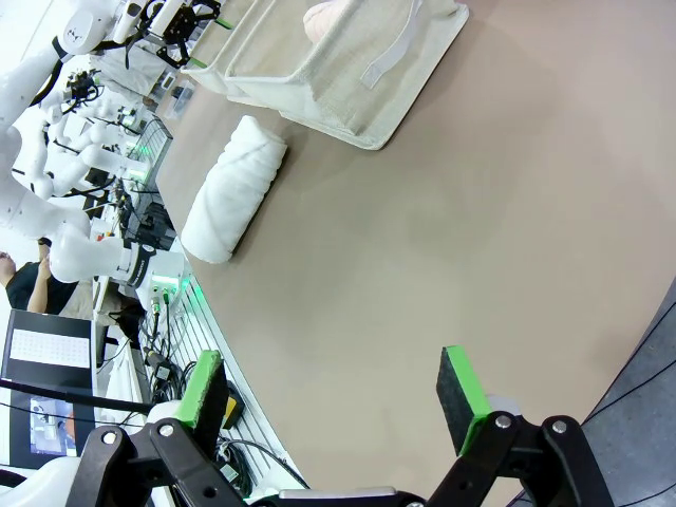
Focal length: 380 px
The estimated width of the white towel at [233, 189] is 88 millimeters.
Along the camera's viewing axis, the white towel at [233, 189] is 514 millimeters out.
